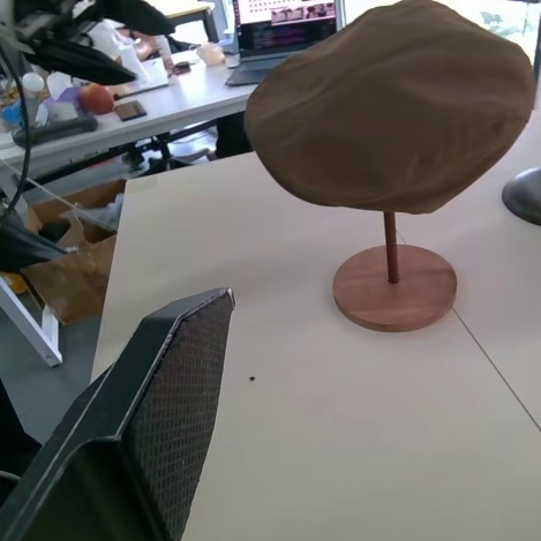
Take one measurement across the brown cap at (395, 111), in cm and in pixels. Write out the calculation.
Physical span ~ 22.5 cm
Edges: (284, 186), (505, 39)
Apparent span = sqrt((505 - 284)**2 + (186 - 39)**2) = 265 px
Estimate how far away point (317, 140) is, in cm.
36.3
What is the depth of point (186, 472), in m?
0.073
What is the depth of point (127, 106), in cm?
126.5
